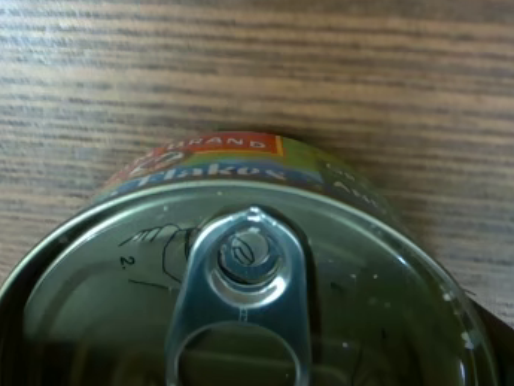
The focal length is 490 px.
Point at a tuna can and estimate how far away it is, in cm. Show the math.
Pixel: (237, 280)
Edge pixels: (20, 265), (437, 265)
Apparent span = 437 - 20 = 417 px
Real span ~ 6.0 cm
Depth = focal length * real span / apparent span = 490 * 6.0 / 417 = 7.1 cm
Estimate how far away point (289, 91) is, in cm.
9.3
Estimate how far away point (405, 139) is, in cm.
9.1
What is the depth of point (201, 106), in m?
0.096
